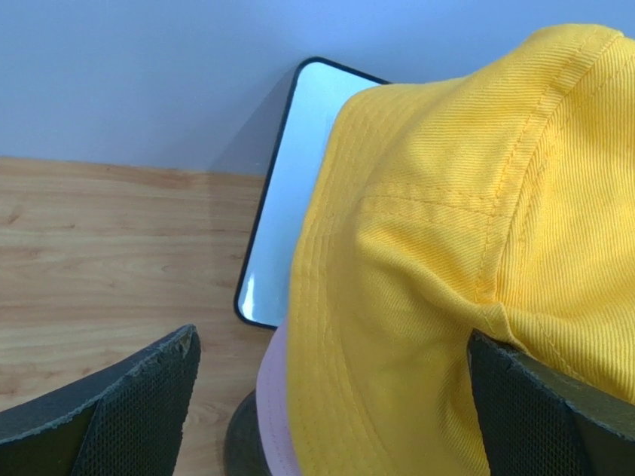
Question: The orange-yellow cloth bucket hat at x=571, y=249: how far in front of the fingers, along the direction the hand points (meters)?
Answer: 0.010 meters.

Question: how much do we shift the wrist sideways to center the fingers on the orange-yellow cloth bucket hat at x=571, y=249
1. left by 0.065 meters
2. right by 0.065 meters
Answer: 2

